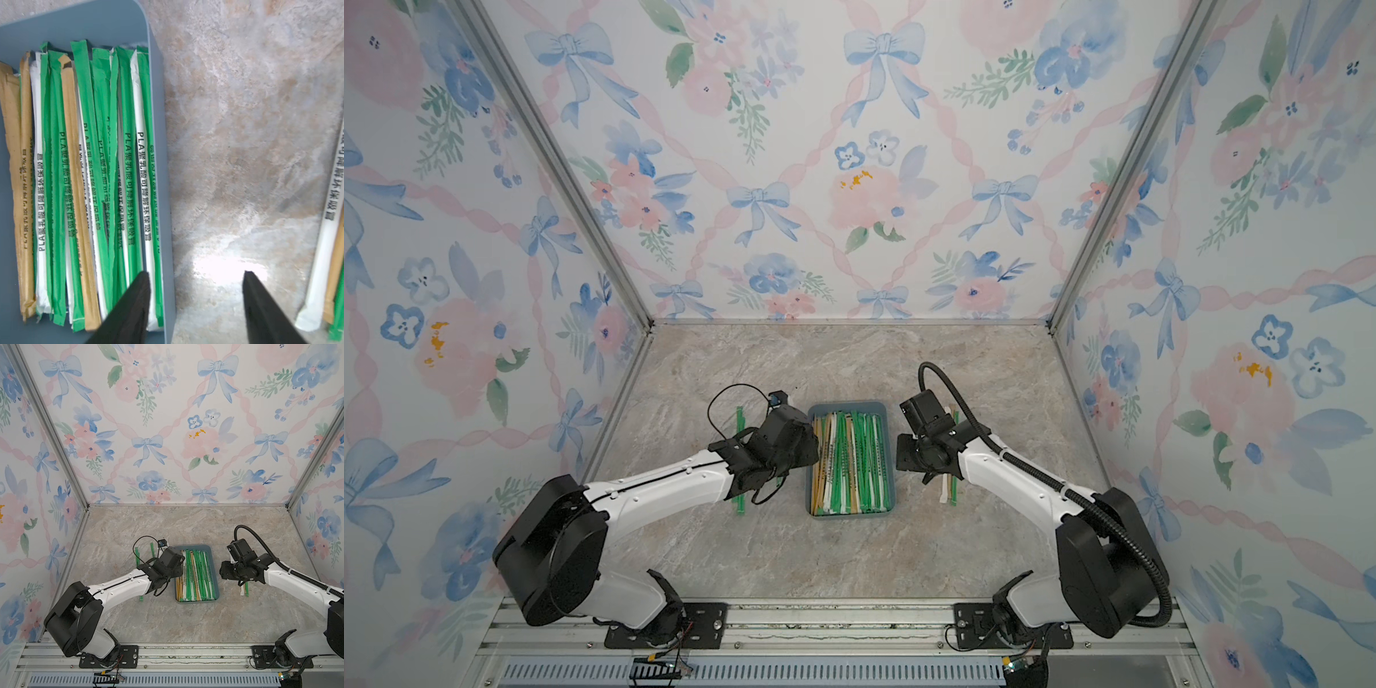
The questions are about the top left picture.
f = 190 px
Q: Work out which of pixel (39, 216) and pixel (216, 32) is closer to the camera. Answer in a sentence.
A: Of pixel (39, 216) and pixel (216, 32), the one in front from the camera's view is pixel (216, 32).
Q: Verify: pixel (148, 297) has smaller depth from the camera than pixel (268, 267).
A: yes
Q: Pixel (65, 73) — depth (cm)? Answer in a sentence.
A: Along the camera's viewing axis, pixel (65, 73) is 19.2cm out.
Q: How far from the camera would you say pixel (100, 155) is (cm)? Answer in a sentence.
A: In this image, the depth of pixel (100, 155) is roughly 18.8cm.
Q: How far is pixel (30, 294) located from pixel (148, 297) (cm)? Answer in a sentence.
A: A straight line from pixel (30, 294) to pixel (148, 297) would be 18.8cm long.
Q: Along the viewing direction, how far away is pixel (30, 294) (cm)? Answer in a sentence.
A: The scene depth at pixel (30, 294) is 21.6cm.
